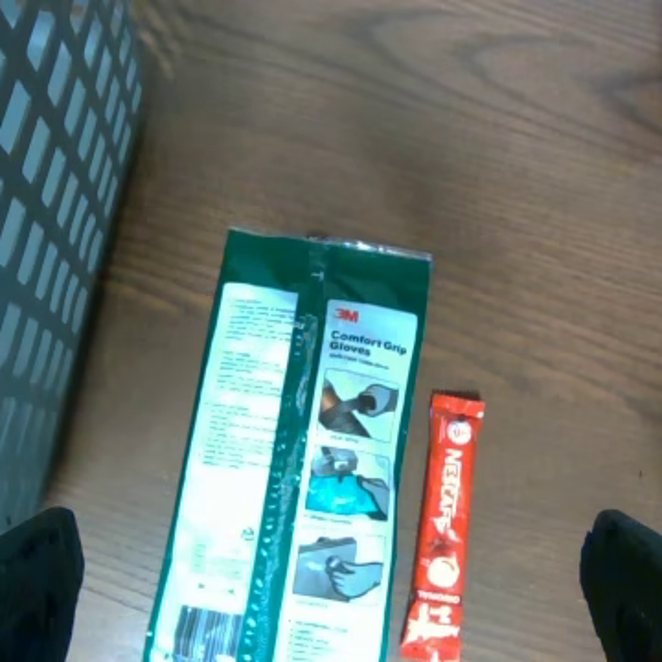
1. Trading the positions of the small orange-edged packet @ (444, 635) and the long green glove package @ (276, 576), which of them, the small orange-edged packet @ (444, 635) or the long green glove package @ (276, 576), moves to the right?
the long green glove package
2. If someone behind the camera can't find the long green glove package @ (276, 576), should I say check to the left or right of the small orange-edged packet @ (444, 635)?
left
